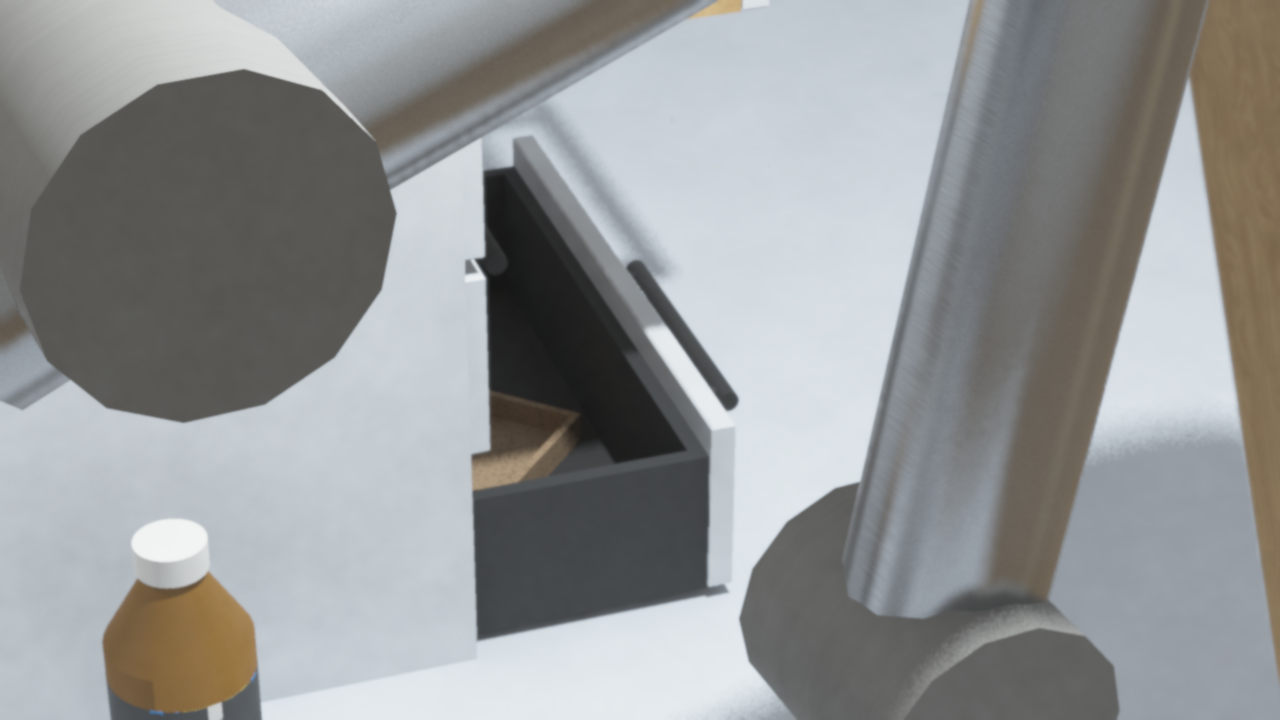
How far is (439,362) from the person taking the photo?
4.199 ft

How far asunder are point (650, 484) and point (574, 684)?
9.9 centimetres

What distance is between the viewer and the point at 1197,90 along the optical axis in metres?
3.755

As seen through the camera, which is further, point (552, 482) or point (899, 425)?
point (552, 482)

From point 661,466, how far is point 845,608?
0.235 meters

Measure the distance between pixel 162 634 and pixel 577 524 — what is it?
25.1 centimetres

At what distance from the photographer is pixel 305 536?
1.302m

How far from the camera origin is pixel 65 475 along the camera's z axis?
4.086 feet

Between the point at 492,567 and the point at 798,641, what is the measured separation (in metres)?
0.239

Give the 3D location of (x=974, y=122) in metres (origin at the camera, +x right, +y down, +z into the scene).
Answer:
(0.120, -0.085, 1.048)

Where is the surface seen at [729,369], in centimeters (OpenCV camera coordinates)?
(4.9, 0.5, 159.3)

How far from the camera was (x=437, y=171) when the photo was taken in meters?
1.232

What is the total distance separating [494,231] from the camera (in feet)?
5.347

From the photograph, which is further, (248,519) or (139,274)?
(248,519)

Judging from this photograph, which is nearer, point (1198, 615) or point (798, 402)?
point (1198, 615)

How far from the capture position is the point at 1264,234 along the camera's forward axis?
3424 millimetres

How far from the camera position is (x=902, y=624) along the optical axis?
1.122 m
